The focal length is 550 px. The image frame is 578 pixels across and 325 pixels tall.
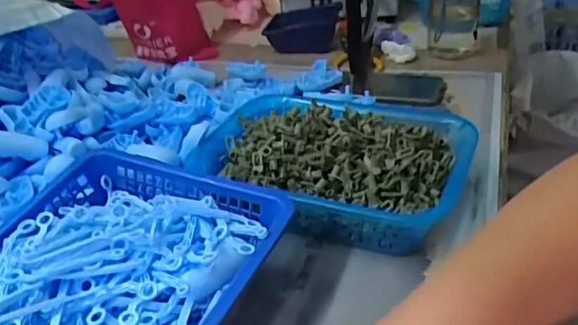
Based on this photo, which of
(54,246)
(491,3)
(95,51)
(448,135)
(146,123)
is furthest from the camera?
(491,3)

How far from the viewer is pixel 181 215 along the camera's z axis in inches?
17.96

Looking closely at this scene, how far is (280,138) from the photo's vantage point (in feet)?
1.837

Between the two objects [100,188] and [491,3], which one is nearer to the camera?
[100,188]

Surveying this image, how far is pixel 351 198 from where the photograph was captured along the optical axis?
499mm

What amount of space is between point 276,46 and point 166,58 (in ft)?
0.638

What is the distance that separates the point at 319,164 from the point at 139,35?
0.558m

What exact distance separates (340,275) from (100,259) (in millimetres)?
197

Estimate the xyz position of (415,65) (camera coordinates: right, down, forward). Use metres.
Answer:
(0.186, -0.144, 0.806)

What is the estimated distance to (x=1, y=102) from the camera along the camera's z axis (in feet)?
2.118

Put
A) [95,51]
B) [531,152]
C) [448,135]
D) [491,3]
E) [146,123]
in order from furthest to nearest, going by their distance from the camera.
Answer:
[531,152]
[491,3]
[95,51]
[146,123]
[448,135]

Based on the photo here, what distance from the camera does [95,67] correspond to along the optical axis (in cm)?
80.0

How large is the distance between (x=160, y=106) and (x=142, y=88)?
0.163 meters

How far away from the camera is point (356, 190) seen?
0.505 metres

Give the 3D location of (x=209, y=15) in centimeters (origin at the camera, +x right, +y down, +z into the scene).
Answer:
(-15.1, -28.1, 104.3)

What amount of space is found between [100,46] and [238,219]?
45.7 centimetres

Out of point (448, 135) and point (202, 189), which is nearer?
point (202, 189)

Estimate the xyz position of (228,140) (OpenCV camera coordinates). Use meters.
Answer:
(-0.064, -0.023, 0.571)

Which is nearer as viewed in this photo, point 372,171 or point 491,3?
point 372,171

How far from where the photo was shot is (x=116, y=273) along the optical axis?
39.6 cm

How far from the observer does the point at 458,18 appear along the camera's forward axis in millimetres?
848

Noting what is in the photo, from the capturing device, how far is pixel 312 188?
1.677ft

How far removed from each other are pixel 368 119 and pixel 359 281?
16.3cm
